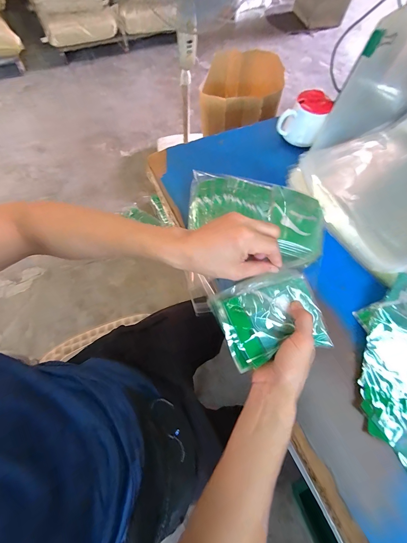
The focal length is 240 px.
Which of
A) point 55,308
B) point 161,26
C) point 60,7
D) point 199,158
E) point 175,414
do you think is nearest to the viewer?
point 175,414

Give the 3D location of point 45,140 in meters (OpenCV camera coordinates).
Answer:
(-1.012, -0.835, 1.530)

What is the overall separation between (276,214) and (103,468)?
19.15 inches

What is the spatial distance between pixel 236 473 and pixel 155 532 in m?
0.20

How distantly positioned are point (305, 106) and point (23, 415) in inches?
28.94

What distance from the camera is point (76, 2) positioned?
163.1cm

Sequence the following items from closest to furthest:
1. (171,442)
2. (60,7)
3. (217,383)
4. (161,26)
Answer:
(171,442)
(217,383)
(60,7)
(161,26)

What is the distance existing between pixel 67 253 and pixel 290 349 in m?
0.34

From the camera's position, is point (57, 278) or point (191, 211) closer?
point (191, 211)

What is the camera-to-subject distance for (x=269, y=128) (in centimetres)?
60.6

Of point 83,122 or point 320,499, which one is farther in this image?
point 83,122

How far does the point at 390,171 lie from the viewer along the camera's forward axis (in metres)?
0.65

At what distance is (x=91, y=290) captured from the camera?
1.22 meters

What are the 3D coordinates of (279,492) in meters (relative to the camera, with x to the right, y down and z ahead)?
(0.242, 0.701, 0.759)

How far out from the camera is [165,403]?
493 mm

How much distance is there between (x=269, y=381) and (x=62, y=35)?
103.36 inches

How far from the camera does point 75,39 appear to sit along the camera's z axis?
70.81 inches

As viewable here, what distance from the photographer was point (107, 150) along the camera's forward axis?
162.9 centimetres

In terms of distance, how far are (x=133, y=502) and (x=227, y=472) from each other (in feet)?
0.55

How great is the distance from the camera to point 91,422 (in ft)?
1.10

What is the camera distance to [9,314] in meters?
1.14

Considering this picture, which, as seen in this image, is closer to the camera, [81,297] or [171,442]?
[171,442]

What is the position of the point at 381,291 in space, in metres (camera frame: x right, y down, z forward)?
(0.336, 0.038, 0.451)
